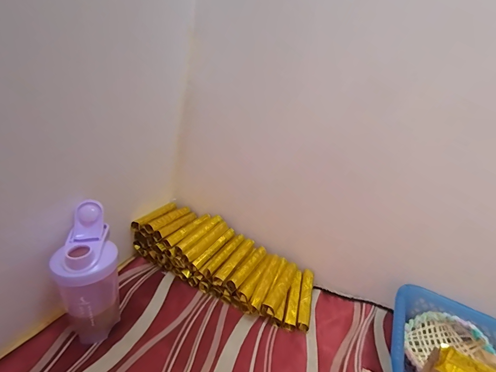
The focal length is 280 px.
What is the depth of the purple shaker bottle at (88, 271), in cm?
44.4
